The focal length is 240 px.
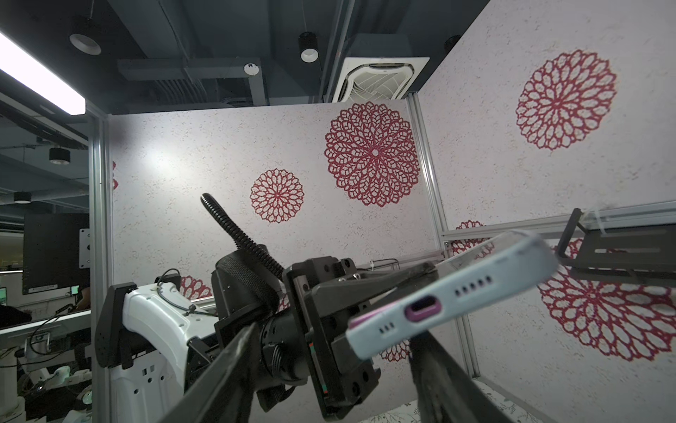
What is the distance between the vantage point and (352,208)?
82.0cm

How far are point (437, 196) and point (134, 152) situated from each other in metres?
0.998

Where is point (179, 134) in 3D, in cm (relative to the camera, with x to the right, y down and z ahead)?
(-49.7, -21.0, 74.9)

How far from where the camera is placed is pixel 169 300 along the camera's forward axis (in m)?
0.347

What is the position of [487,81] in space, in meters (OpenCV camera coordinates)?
(0.401, -0.306, 0.624)

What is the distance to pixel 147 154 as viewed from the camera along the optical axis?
0.720 meters

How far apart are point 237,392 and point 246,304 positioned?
167 millimetres

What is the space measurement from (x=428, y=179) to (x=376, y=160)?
0.205m

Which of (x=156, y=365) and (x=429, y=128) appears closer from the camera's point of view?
(x=156, y=365)

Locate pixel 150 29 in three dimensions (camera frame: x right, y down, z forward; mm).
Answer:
(-1602, -1422, 2030)

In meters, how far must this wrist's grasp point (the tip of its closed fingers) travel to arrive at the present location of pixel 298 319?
0.092

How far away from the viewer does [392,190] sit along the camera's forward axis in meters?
0.863

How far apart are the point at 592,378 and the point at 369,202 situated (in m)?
0.639

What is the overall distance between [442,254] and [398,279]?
0.756 metres

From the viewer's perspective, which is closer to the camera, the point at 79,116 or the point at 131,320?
the point at 131,320

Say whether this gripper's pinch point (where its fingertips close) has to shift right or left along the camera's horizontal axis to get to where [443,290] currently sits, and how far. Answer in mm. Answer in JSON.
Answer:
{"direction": "right", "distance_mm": 35}

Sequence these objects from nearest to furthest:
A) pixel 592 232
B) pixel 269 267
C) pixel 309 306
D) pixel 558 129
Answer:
1. pixel 309 306
2. pixel 269 267
3. pixel 592 232
4. pixel 558 129

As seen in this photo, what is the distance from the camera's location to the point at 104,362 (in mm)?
361

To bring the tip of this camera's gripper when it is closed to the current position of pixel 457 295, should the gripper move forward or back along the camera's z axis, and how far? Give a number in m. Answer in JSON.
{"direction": "back", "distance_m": 0.021}

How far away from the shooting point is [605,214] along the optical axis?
40.5 centimetres

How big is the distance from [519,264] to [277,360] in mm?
190

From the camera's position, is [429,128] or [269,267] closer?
[269,267]

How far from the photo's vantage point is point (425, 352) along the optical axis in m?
0.081

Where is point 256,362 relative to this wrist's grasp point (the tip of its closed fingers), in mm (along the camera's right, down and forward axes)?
(-33, 12, 7)

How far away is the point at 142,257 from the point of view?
0.669m

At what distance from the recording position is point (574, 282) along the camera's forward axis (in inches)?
19.40

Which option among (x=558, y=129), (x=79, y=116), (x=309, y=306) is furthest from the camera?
(x=79, y=116)
